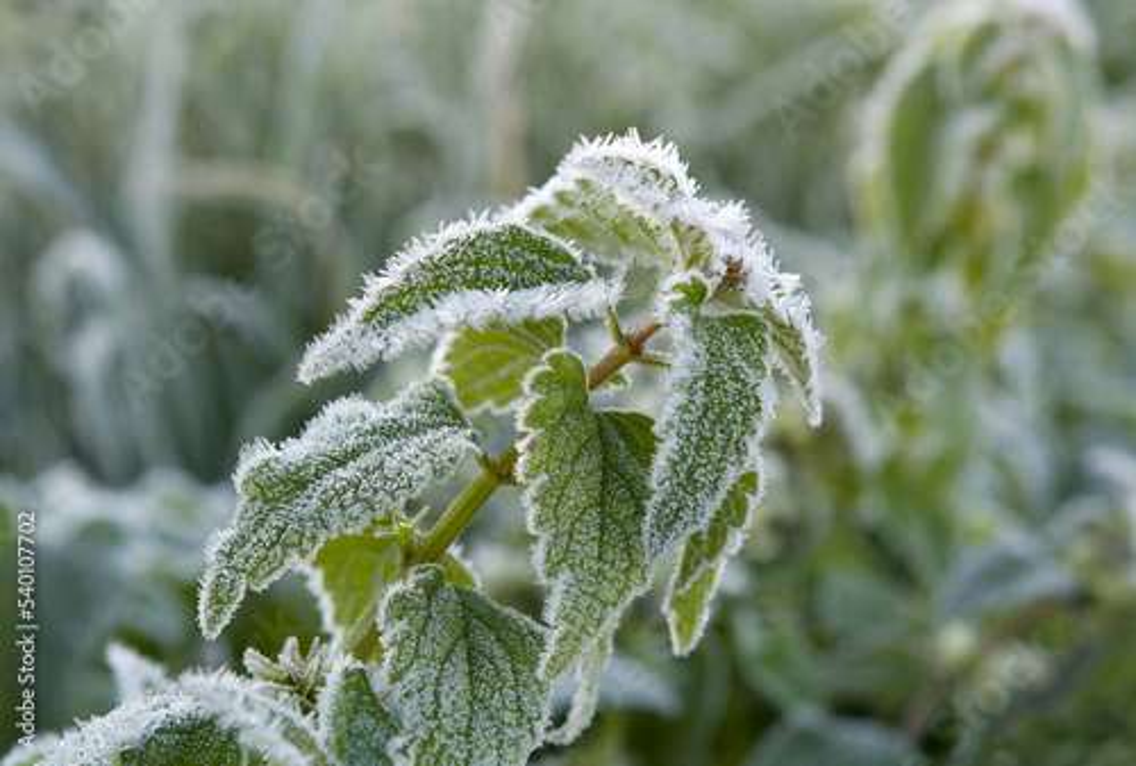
width of the green stem at pixel 494,480 (mm)? Tell me briefly.
The green stem at pixel 494,480: about 3 millimeters.
